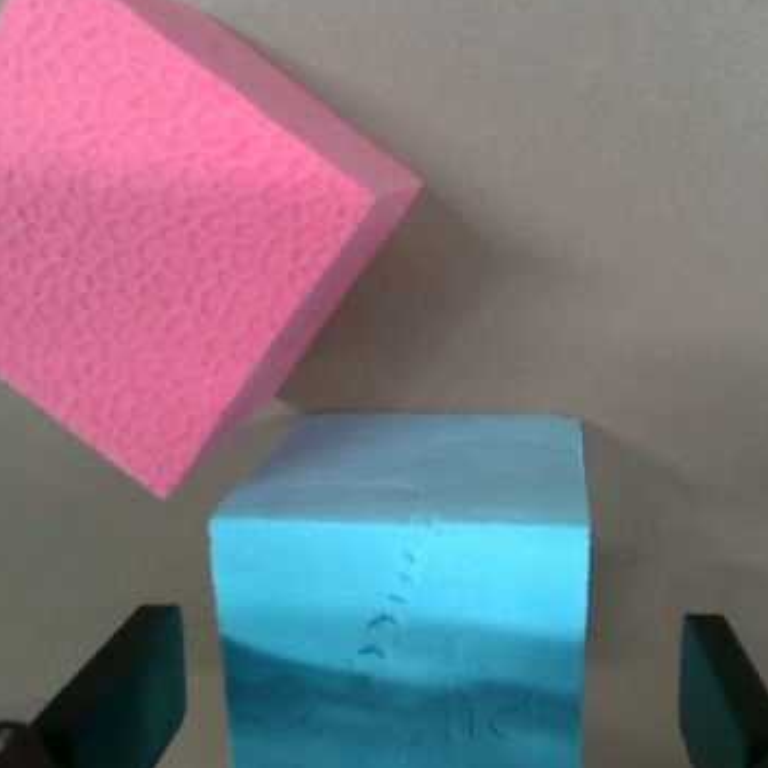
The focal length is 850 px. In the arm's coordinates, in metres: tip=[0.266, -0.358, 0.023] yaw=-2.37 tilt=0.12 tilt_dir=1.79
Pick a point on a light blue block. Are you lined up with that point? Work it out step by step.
Light blue block: pixel (402, 616)
Spot straight below the gripper: (433, 656)
Error right in the picture ≈ 0.000 m
Error up in the picture ≈ 0.024 m
Picture right, in the arm's axes = (cos(yaw), sin(yaw)) = (cos(-2.37), sin(-2.37)) = (-0.717, -0.697)
Picture up, in the arm's axes = (-sin(yaw), cos(yaw)) = (0.697, -0.717)
Move = error right × picture right + error up × picture up = 0.000 × (-0.717, -0.697) + 0.024 × (0.697, -0.717) = (0.017, -0.017) m
New position = tip + move = (0.266, -0.358) + (0.017, -0.017) = (0.283, -0.375) m
Distance to move = √(0.017² + (-0.017)²) = 0.024 m
Lined up (within 0.02 m)? 0.024 ≥ 0.02, so no
